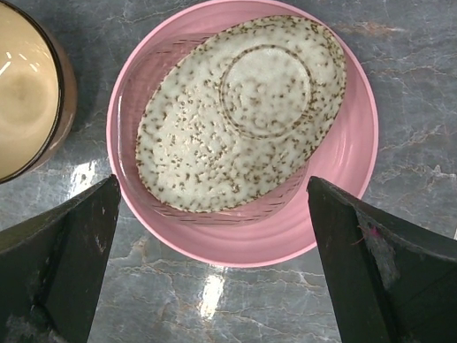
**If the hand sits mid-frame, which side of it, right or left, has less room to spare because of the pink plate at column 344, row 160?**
right

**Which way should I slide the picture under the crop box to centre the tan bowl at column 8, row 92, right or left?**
right

